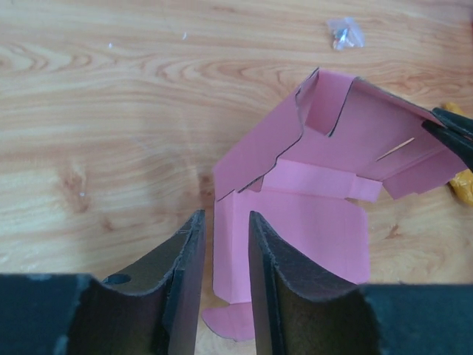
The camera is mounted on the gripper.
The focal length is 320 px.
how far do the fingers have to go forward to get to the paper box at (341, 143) The paper box at (341, 143) is 8.2 centimeters ahead.
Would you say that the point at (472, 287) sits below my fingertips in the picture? Yes.
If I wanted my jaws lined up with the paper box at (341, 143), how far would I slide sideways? That's 8.1 centimeters to the right.
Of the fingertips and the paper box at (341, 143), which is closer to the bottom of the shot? The fingertips are closer to the bottom edge than the paper box at (341, 143).
